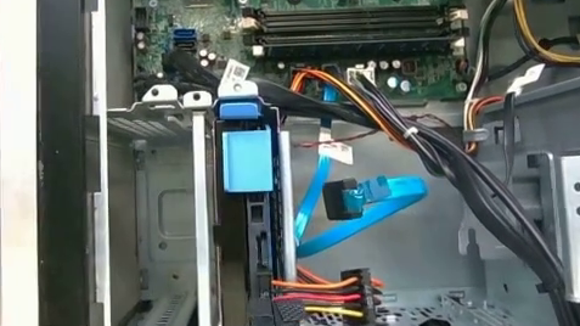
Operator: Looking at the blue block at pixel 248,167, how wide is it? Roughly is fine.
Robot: roughly 2 cm
